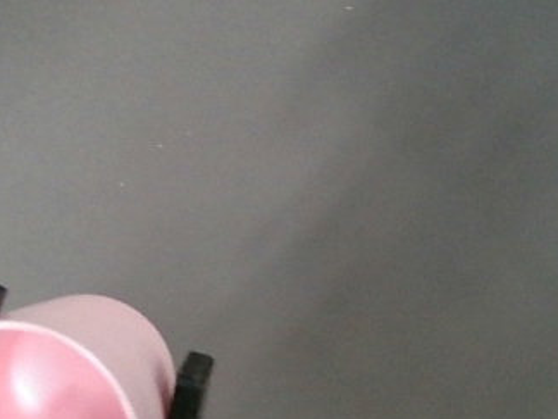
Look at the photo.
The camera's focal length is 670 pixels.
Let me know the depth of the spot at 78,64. 0.469 metres.
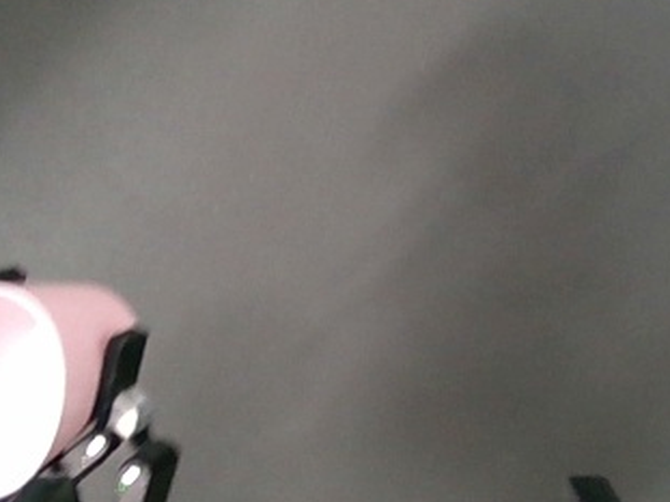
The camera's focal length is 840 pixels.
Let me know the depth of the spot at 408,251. 0.668 metres.
